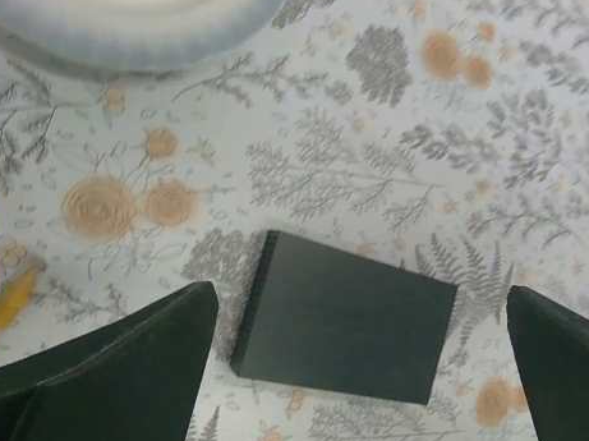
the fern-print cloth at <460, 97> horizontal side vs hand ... right
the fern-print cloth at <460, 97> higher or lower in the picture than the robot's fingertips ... higher
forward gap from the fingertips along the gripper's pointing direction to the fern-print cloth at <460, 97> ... 29 centimetres
